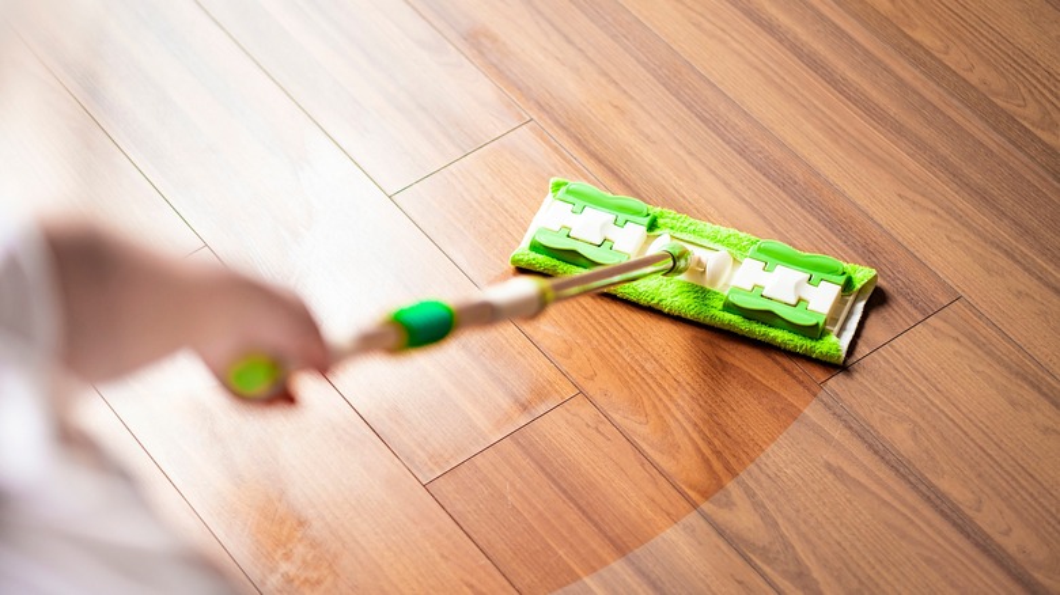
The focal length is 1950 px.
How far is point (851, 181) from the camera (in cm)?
225.5
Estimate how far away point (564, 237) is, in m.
2.153
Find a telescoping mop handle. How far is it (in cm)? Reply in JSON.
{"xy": [461, 315], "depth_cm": 168.9}
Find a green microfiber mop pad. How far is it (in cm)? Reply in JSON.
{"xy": [699, 294], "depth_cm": 211.2}
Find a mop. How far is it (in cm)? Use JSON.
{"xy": [639, 276], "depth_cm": 203.9}
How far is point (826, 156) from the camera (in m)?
2.280
